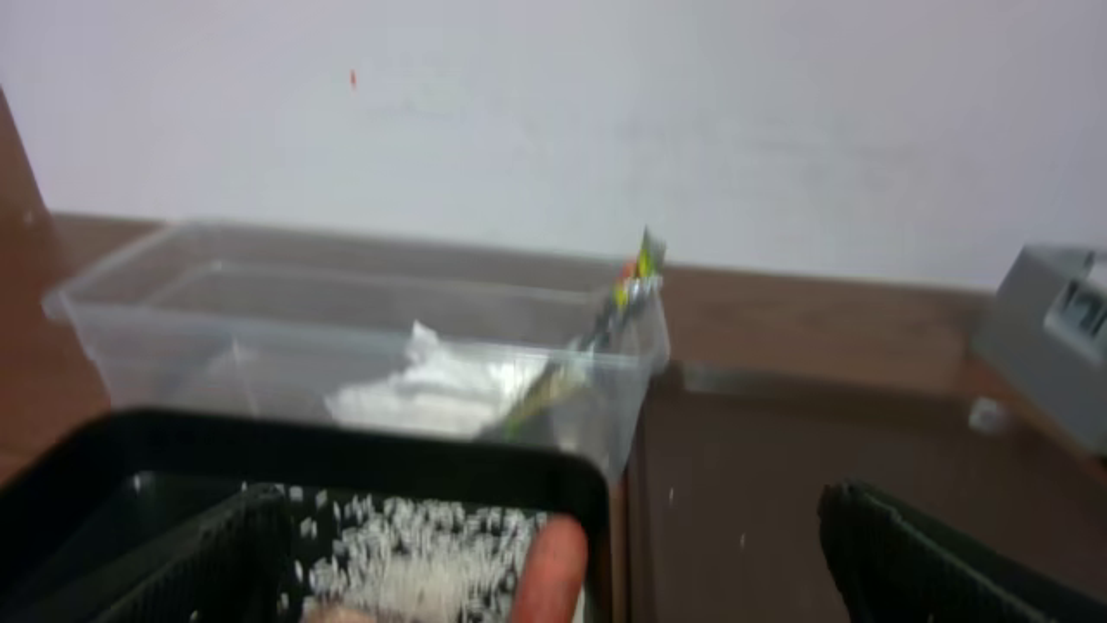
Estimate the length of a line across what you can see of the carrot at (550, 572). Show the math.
Real size ≈ 2.7 cm
Opposite edges: (524, 565), (582, 582)
Apparent size = √((582 − 524)² + (582 − 565)²) = 60 px
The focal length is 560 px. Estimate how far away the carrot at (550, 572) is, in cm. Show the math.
Distance from the camera = focal length × real size / apparent size = 560 × 2.7 / 60 = 25.2 cm
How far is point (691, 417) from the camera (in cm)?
39.0
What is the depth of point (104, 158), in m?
0.582
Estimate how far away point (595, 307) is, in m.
0.397
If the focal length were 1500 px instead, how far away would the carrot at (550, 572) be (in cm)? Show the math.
Distance from the camera = focal length × real size / apparent size = 1500 × 2.7 / 60 = 67.5 cm
